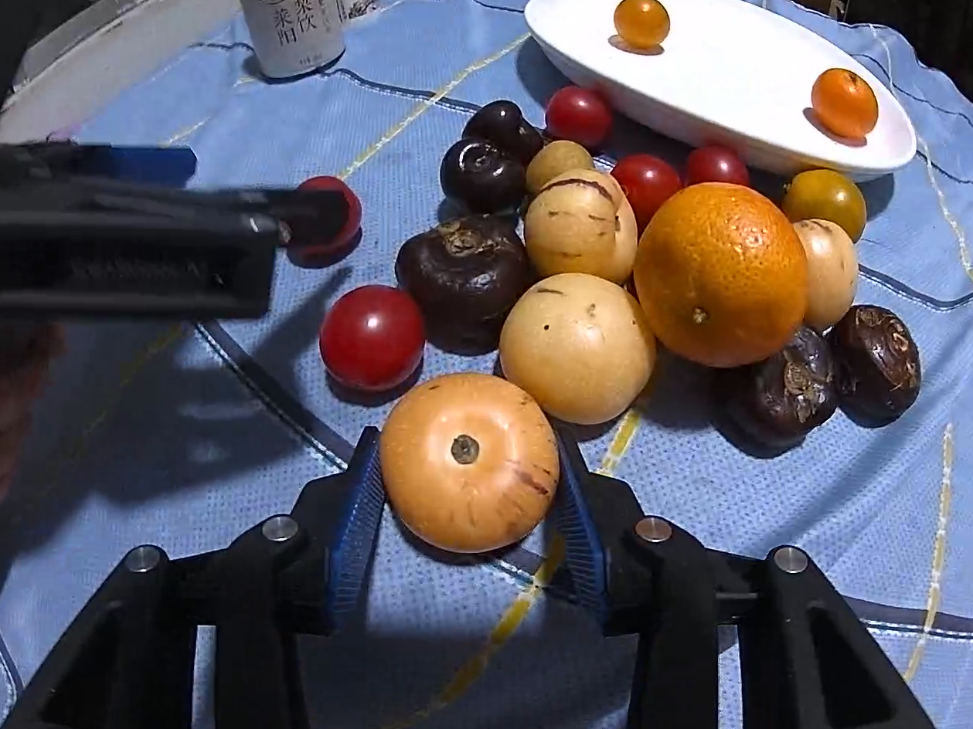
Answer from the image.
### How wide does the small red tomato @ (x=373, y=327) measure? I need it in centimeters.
3.0cm

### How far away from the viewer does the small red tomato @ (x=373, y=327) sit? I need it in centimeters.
12.8cm

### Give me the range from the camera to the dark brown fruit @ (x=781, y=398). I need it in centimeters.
11.2cm

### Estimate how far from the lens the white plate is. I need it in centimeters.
24.7cm

